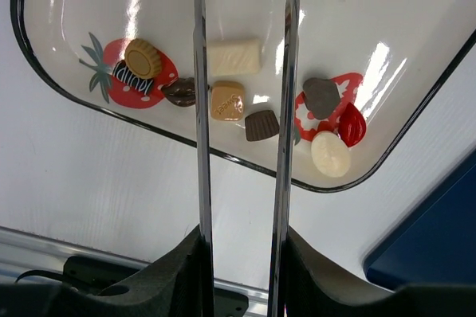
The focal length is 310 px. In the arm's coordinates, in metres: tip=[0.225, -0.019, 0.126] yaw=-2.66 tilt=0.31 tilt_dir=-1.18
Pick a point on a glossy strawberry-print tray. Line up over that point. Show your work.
Glossy strawberry-print tray: at (66, 32)
Going straight down, the gripper lands at: (240, 141)
Error right in the picture ≈ -0.110 m
Error up in the picture ≈ 0.075 m
Picture right, in the arm's axes = (cos(yaw), sin(yaw)) = (cos(-2.66), sin(-2.66)) = (-0.886, -0.463)
Picture up, in the arm's axes = (-sin(yaw), cos(yaw)) = (0.463, -0.886)
Move = error right × picture right + error up × picture up = -0.110 × (-0.886, -0.463) + 0.075 × (0.463, -0.886) = (0.132, -0.016) m
New position = tip + move = (0.225, -0.019) + (0.132, -0.016) = (0.357, -0.035) m
Length of the move = √(0.132² + (-0.016)²) = 0.133 m
Lined up before moving (within 0.02 m)? 0.133 ≥ 0.02, so no
